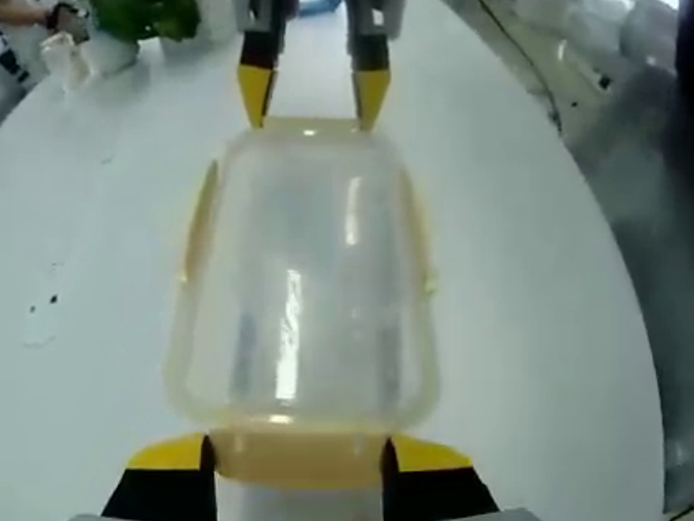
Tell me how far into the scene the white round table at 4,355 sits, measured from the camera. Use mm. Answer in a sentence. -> The white round table at 4,355 sits about 231 mm away.
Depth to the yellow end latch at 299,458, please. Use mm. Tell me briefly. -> Depth: 107 mm.
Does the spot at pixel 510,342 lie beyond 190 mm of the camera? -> Yes.
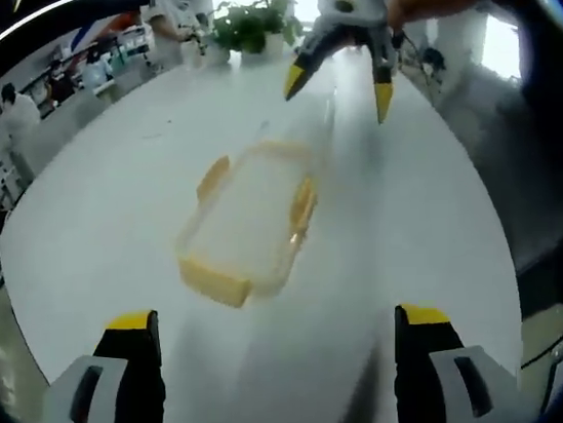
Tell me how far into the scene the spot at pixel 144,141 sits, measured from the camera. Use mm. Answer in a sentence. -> The spot at pixel 144,141 sits about 358 mm away.
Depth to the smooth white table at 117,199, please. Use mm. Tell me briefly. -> Depth: 253 mm.
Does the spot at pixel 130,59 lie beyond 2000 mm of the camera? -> Yes.
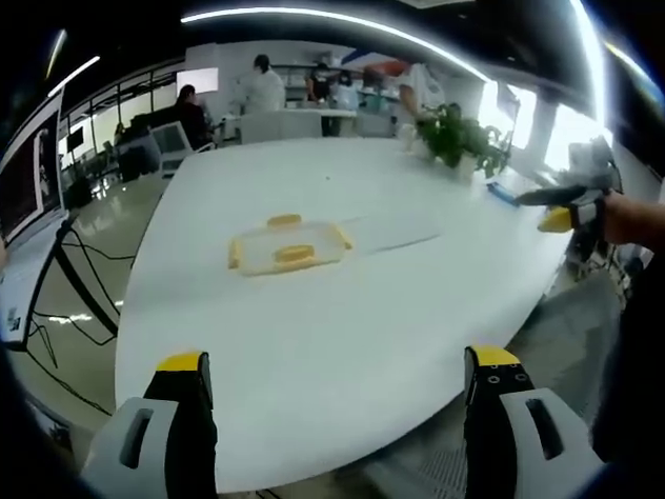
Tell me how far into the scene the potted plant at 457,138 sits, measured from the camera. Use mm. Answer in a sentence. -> The potted plant at 457,138 sits about 675 mm away.
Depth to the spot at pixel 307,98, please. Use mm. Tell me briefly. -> Depth: 3619 mm.
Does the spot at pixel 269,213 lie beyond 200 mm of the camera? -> Yes.
